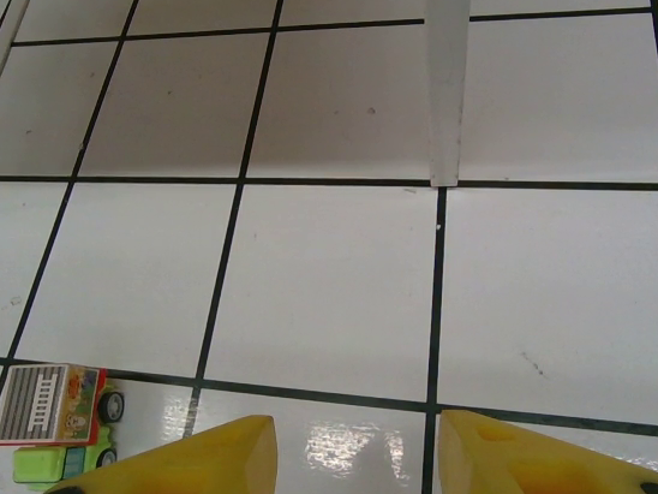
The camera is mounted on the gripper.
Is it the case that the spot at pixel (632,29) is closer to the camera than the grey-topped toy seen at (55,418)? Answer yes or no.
No.

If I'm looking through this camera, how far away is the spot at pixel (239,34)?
28.4 cm.

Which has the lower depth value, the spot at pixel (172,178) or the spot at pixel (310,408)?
The spot at pixel (310,408).

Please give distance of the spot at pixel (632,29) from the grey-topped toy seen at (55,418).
30.7 cm.

